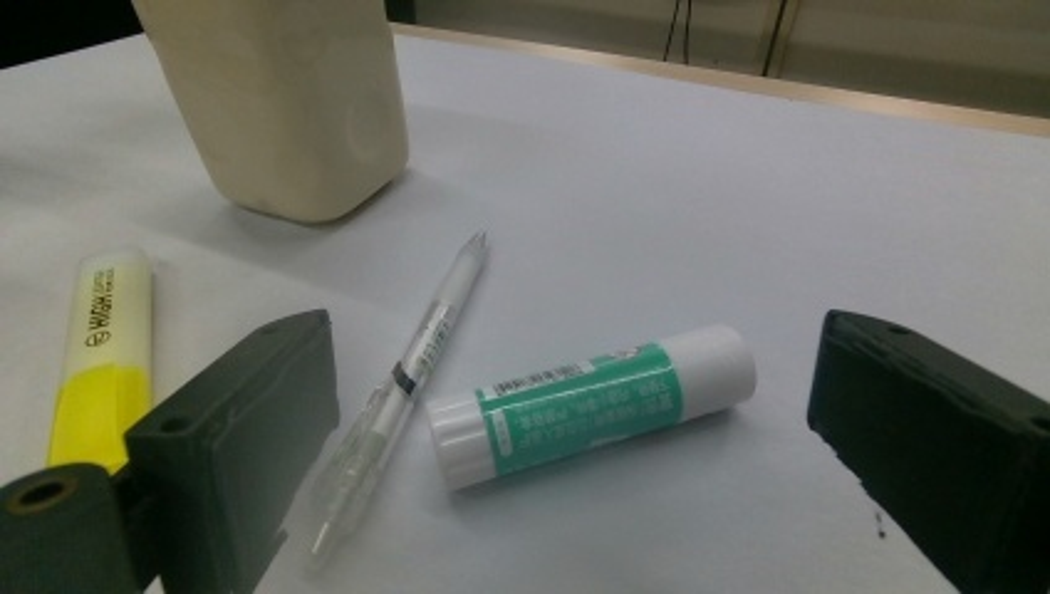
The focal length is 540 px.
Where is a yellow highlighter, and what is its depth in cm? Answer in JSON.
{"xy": [102, 392], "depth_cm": 16.3}
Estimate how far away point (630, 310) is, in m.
0.208
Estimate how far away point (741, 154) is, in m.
0.305
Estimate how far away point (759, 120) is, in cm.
34.2
